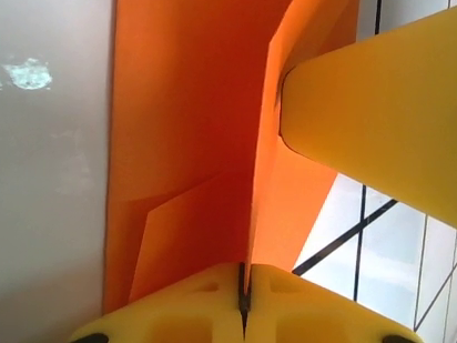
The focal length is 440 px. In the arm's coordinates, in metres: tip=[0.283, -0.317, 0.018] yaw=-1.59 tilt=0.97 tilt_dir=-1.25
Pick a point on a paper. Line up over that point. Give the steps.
Paper: at (196, 57)
Where the gripper would land: (218, 275)
Offset right in the picture ≈ -0.006 m
Offset up in the picture ≈ 0.048 m
Picture right, in the arm's axes = (cos(yaw), sin(yaw)) = (cos(-1.59), sin(-1.59)) = (-0.019, -1.000)
Picture up, in the arm's axes = (-sin(yaw), cos(yaw)) = (1.000, -0.019)
Move = offset right * picture right + offset up * picture up = -0.006 * (-0.019, -1.000) + 0.048 * (1.000, -0.019) = (0.048, 0.005) m
New position = tip + move = (0.283, -0.317) + (0.048, 0.005) = (0.331, -0.312) m
Distance to move = sqrt(0.048^2 + 0.005^2) = 0.048 m
Lined up before the move (within 0.02 m)? 0.048 >= 0.02, so no
